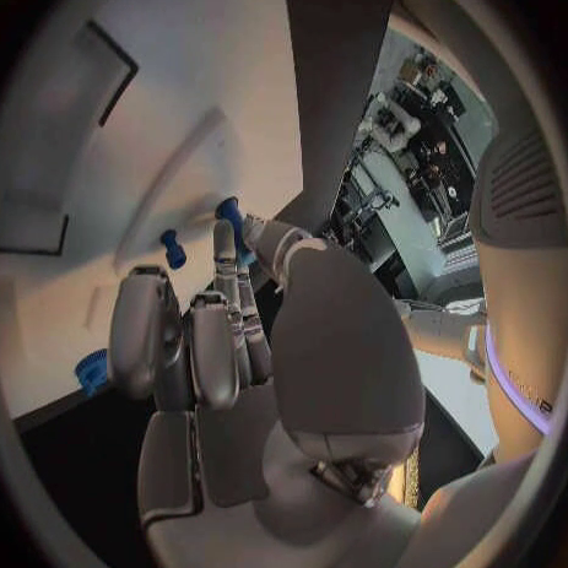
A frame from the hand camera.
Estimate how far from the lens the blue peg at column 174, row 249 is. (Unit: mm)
Depth: 95 mm.

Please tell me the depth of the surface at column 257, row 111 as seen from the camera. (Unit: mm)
78 mm or so.

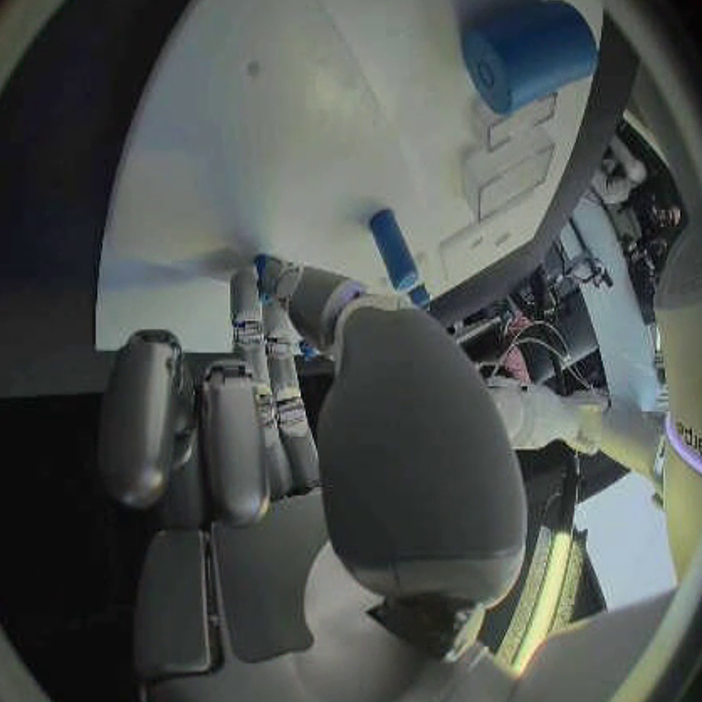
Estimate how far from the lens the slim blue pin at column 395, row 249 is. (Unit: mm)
Depth: 120 mm.

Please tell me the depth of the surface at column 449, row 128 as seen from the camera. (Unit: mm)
95 mm or so.

